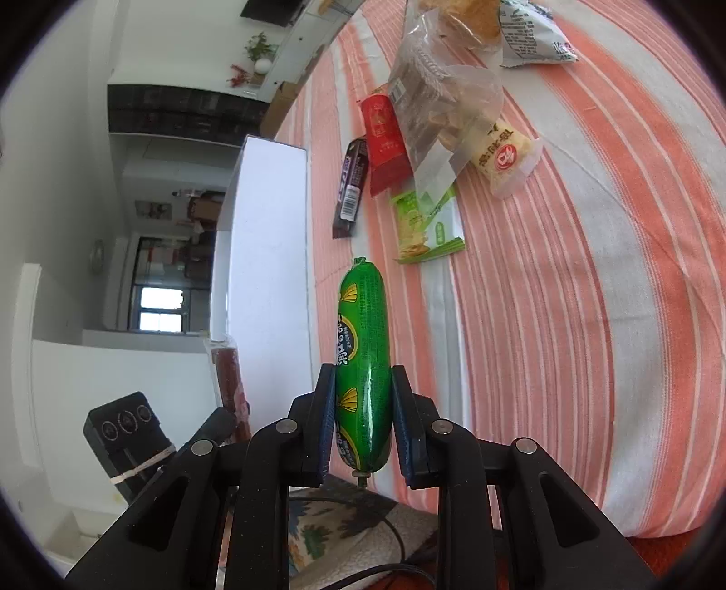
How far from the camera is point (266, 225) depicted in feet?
1.116

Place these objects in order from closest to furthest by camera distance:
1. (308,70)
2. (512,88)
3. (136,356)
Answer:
(512,88)
(136,356)
(308,70)

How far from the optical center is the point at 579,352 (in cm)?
7.4

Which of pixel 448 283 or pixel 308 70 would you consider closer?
pixel 448 283

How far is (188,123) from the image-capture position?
7.931 ft

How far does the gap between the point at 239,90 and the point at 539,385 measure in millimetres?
3446

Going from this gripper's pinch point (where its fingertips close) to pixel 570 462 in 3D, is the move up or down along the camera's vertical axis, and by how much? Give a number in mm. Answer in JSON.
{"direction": "down", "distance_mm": 23}

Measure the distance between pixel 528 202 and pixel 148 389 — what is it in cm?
252.7

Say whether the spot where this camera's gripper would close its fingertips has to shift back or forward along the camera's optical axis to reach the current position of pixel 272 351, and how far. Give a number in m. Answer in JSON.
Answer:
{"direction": "forward", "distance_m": 0.177}

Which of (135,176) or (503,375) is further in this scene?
(135,176)

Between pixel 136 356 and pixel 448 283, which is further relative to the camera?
pixel 136 356

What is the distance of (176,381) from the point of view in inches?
73.79

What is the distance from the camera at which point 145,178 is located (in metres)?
3.118

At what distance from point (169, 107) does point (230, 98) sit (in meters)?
0.780

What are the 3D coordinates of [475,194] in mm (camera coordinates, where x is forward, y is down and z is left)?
(115, -49, -54)

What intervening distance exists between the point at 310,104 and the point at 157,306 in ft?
17.697

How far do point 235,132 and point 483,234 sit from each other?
3726 mm

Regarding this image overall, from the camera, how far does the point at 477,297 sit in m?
0.114

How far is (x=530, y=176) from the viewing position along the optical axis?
91 millimetres

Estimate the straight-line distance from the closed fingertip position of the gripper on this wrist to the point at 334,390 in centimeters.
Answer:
3.5

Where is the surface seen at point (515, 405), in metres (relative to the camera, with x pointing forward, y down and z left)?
(0.093, 0.041, -0.062)

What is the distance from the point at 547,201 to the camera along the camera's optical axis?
0.280ft

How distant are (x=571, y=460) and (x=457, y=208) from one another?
12.1 cm

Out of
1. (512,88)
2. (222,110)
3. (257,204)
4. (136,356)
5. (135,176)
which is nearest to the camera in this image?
(512,88)

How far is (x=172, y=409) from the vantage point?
178.9cm

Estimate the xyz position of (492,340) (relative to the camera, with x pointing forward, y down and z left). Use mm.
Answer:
(105, 16, -55)

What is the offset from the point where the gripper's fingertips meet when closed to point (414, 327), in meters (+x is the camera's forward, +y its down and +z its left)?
(0.016, -0.022, -0.029)
